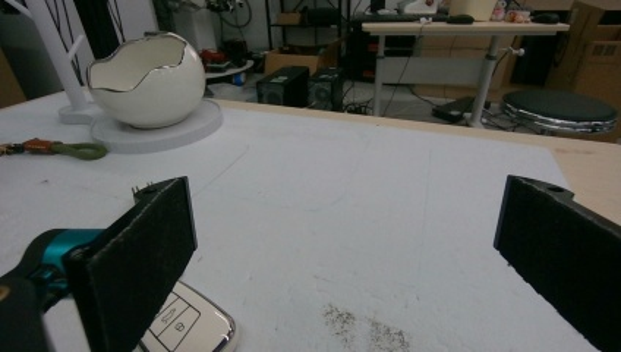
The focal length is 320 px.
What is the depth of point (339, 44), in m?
2.74
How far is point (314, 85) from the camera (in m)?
1.78
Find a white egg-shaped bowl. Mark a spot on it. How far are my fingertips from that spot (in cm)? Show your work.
Where the fingertips would meet: pixel (335, 194), depth: about 11.2 cm
White egg-shaped bowl: pixel (147, 79), depth: about 34.6 cm
Ahead = object depth - fingertip depth = 34.6 - 11.2 = 23.4 cm
Right of the fingertips: about -18.7 cm
Down from the fingertips: about -11.1 cm
Total distance = sqrt(ahead^2 + right^2 + down^2) = sqrt(23.4^2 + (-18.7)^2 + (-11.1)^2) = 31.9 cm
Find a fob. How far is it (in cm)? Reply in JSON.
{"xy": [192, 326], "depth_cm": 16.6}
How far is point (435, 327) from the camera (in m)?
0.18
